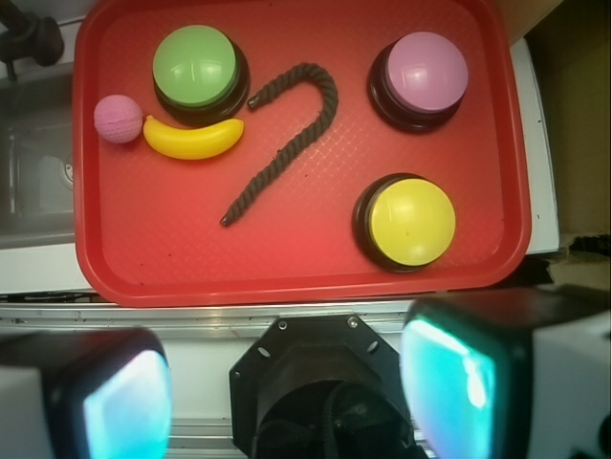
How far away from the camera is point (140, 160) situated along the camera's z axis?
287 mm

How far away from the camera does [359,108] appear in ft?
0.952

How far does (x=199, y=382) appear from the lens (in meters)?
0.287

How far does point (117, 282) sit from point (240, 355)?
0.427 feet

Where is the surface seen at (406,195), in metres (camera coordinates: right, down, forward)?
(0.094, -0.031, 0.255)

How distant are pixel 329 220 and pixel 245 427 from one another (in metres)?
0.198

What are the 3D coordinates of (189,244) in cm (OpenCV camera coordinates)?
(-9.1, 0.9, 28.5)

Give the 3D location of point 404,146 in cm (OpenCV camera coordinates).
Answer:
(10.6, -8.1, 29.0)

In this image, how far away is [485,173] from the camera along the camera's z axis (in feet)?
0.958

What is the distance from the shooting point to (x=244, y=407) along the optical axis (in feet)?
0.888

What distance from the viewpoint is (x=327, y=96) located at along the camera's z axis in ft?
0.936

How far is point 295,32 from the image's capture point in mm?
291

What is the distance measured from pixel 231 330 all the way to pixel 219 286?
0.042 metres

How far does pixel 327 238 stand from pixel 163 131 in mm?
173

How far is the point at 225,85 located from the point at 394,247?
0.629 feet

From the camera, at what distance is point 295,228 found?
11.26 inches

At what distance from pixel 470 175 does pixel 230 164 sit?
225mm

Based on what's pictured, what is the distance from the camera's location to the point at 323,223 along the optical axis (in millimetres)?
287
